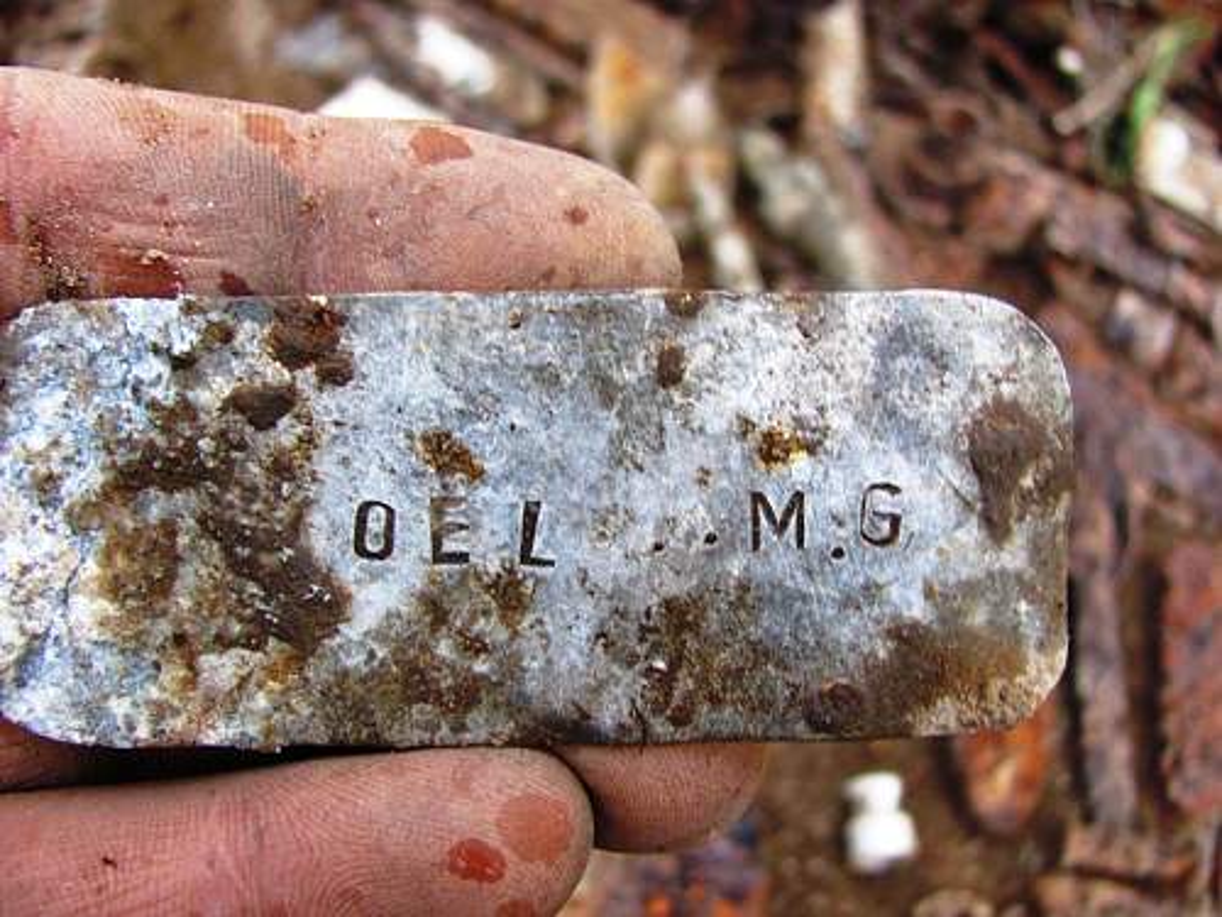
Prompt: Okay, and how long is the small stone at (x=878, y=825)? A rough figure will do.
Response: About 2 cm, I think.

